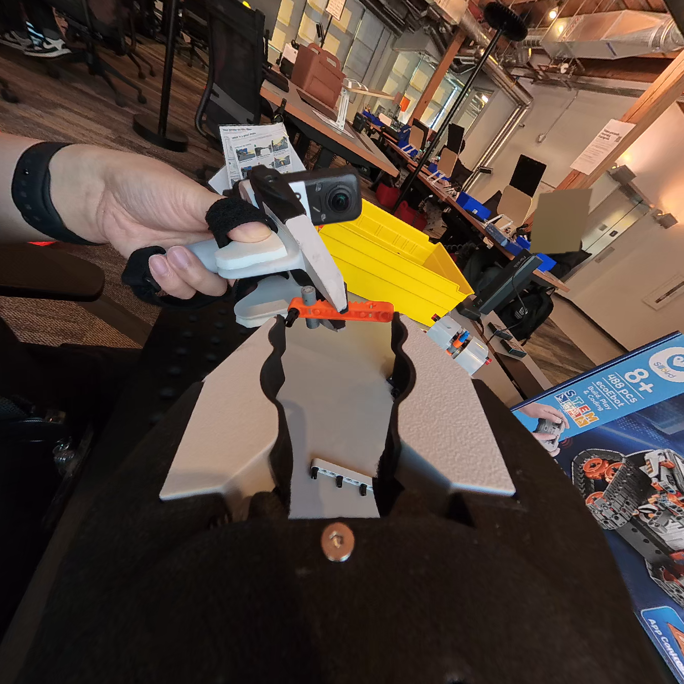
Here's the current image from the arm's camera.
**Question:** how far apart point column 101, row 393 and point column 284, row 165
I need it in m. Just the number.
**Answer:** 1.45

**Question:** which of point column 617, row 78 and point column 284, row 165 does the camera see from farther away
**Answer:** point column 617, row 78

**Question:** the depth at point column 37, row 307 (m)? Just the number.
**Answer:** 0.95

**Question:** Looking at this photo, what's the depth of point column 553, row 286 (m)? Just the number.
**Answer:** 2.28

**Question:** Is point column 75, row 421 or is point column 536, row 333 the farther one from the camera?
**Answer:** point column 536, row 333

